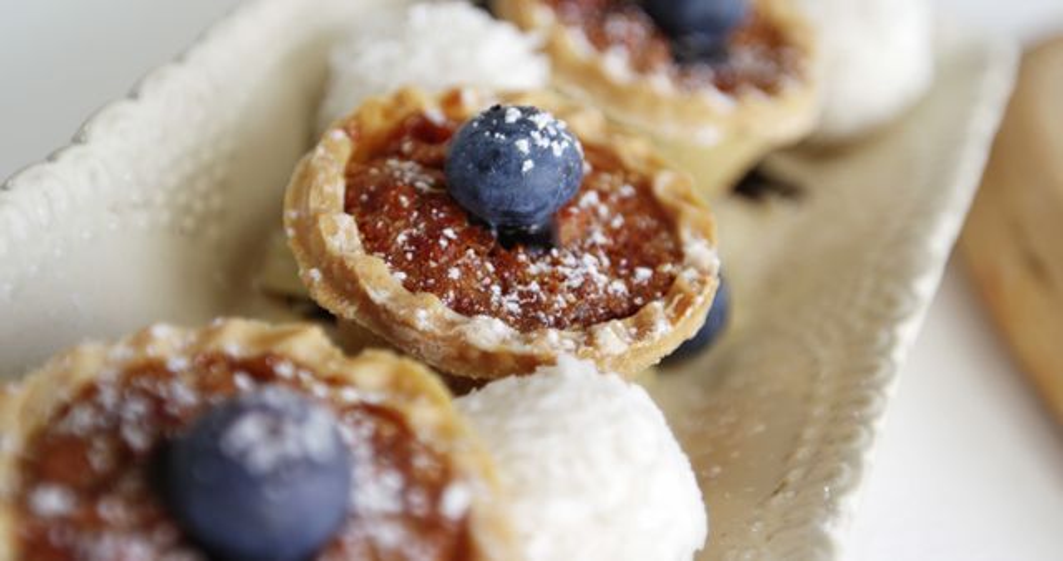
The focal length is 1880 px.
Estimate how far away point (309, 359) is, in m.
0.179
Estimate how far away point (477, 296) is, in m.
0.202
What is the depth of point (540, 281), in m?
0.205
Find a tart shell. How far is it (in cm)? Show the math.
Position in the image: (487, 336)
Edge pixels: (284, 219), (713, 292)
Apparent size = √((713 − 284)² + (292 − 219)²) = 435 px
Physical size ≈ 4.7 cm
Distance = focal length × physical size ÷ apparent size = 1880 × 4.7 ÷ 435 = 20.3 cm
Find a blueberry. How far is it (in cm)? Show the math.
Position in the image: (514, 168)
Edge pixels: (447, 168), (582, 166)
Apparent size = √((582 − 447)² + (168 − 166)²) = 135 px
Physical size ≈ 1.4 cm
Distance = focal length × physical size ÷ apparent size = 1880 × 1.4 ÷ 135 = 19.5 cm
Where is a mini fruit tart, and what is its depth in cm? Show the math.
Position in the image: (500, 233)
Edge pixels: (288, 193), (716, 273)
Apparent size = √((716 − 288)² + (273 − 193)²) = 435 px
Physical size ≈ 4.8 cm
Distance = focal length × physical size ÷ apparent size = 1880 × 4.8 ÷ 435 = 20.7 cm
